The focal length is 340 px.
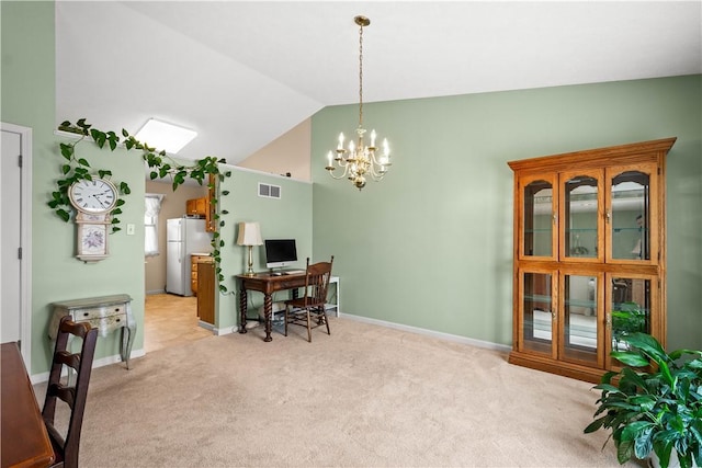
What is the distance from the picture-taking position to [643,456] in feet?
5.41

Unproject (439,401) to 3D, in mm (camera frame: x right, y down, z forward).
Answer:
(662, 1258, 2539)

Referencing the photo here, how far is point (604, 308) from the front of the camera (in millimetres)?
2852

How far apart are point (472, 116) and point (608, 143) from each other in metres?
1.32

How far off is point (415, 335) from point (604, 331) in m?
1.91

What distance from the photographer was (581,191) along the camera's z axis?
297cm

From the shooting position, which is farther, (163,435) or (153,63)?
(153,63)

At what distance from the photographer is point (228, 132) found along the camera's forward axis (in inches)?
201

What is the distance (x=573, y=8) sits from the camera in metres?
2.24

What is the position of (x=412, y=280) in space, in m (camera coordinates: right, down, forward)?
(0.79, 0.58, 4.29)

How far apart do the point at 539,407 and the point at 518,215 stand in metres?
1.64

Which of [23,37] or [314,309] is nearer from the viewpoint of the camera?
[23,37]

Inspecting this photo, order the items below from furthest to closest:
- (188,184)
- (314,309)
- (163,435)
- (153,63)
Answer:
(188,184) > (314,309) > (153,63) > (163,435)

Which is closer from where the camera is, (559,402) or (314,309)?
(559,402)

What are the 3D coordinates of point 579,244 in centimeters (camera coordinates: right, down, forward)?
(202, 10, 299)

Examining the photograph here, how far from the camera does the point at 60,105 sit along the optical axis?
371 centimetres

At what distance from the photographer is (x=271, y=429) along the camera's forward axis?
2168mm

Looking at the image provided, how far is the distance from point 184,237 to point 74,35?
13.1 ft

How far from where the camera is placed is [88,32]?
304 centimetres

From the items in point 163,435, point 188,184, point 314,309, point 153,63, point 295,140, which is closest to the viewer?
point 163,435

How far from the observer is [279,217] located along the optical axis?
487 cm

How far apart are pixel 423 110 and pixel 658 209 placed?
2.55m

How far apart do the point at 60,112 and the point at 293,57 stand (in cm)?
272
